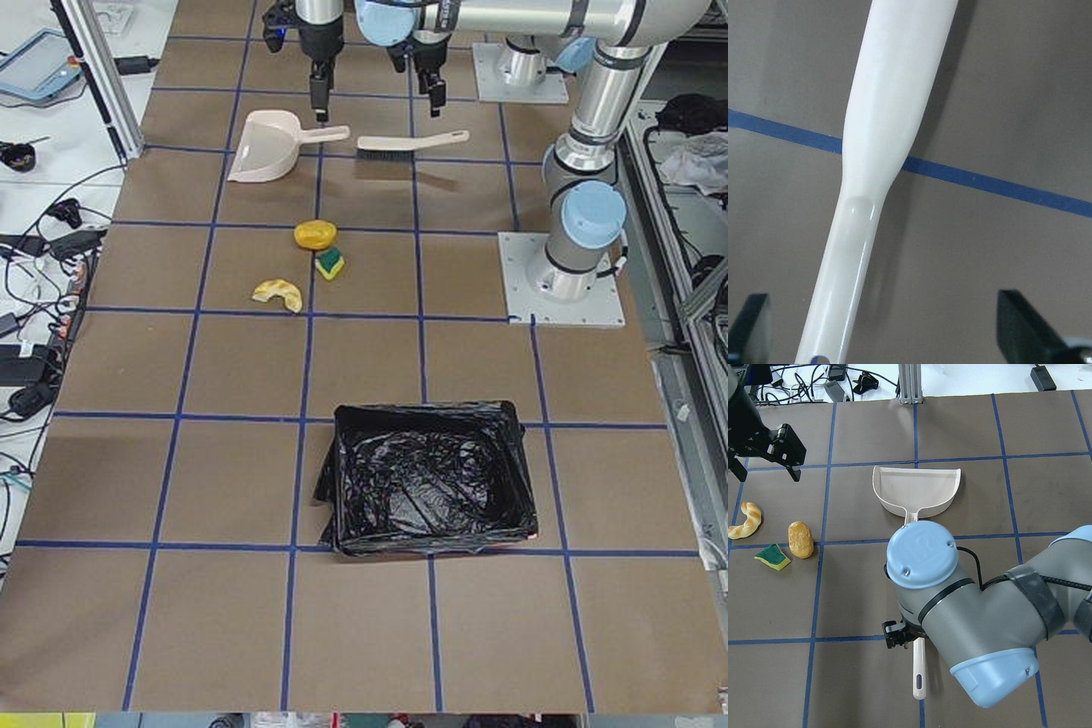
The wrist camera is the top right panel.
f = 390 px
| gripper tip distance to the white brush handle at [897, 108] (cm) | 8.9 |
